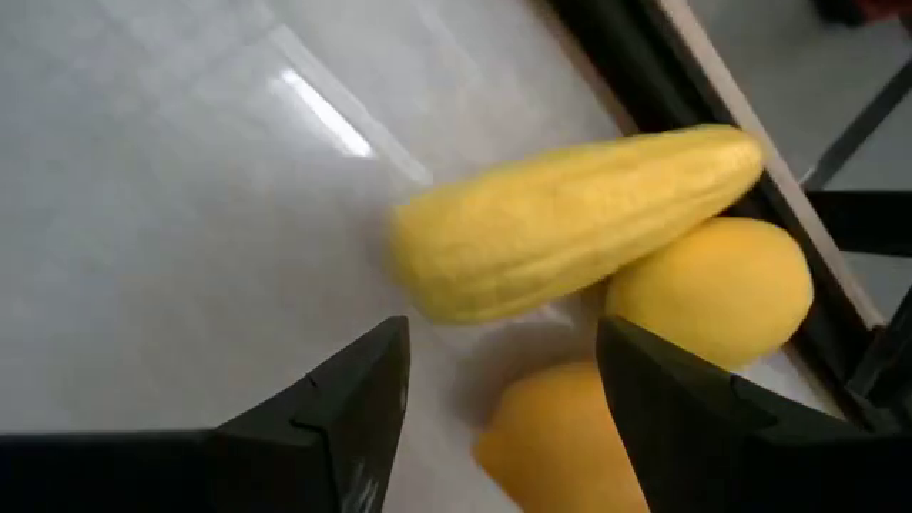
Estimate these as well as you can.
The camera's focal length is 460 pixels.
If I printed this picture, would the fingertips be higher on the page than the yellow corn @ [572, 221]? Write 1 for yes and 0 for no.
0.

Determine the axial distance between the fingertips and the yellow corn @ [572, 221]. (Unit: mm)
23 mm or so.

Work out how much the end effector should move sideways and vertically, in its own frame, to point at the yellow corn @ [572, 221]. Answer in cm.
It's 2.0 cm right and 2.2 cm up.

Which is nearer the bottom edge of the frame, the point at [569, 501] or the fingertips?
The point at [569, 501] is closer to the bottom edge than the fingertips.

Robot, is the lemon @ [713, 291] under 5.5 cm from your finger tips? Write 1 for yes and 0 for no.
0

